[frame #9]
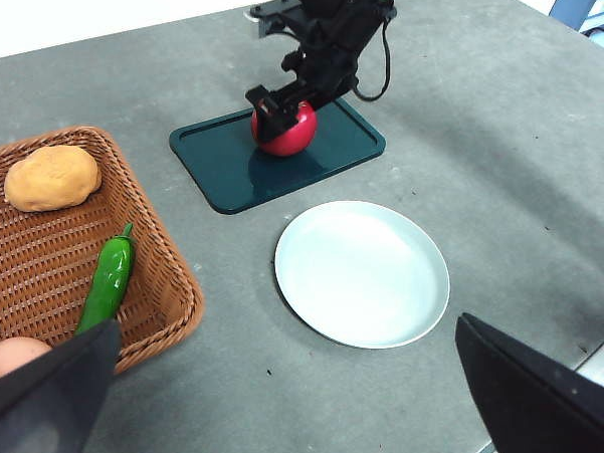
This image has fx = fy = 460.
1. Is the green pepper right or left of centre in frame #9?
left
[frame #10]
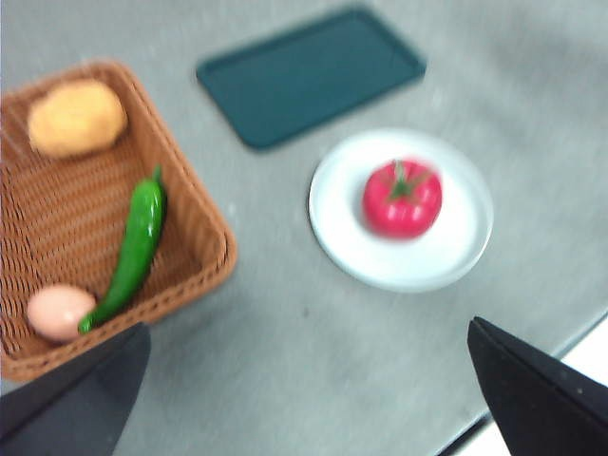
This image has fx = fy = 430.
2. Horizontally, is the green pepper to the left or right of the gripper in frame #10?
left
